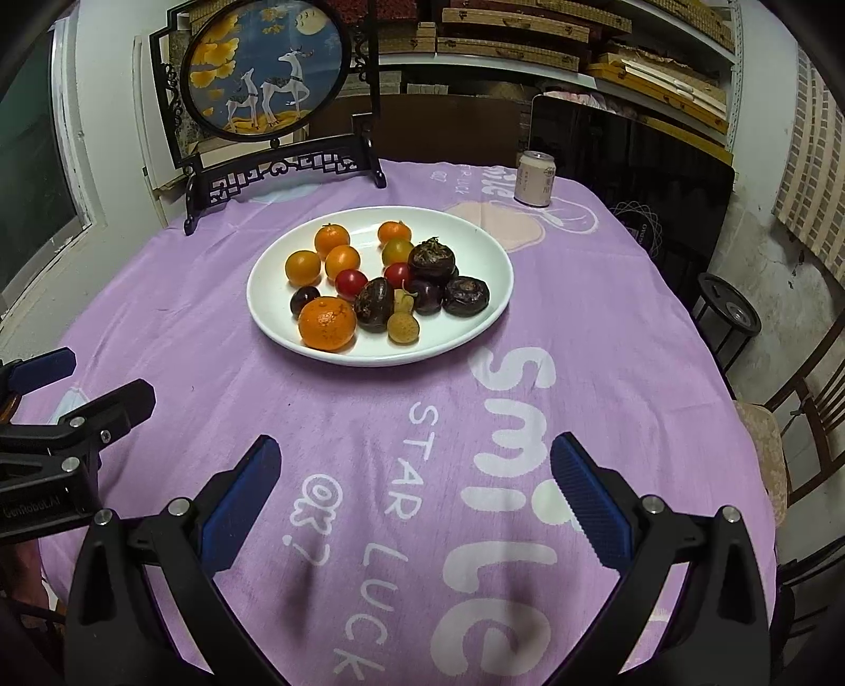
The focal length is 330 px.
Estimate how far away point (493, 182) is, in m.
0.569
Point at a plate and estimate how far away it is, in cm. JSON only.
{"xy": [479, 258], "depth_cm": 33.5}
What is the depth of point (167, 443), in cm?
19.3
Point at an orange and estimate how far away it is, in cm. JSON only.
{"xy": [327, 320], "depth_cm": 23.5}
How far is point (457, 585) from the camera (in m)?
0.143
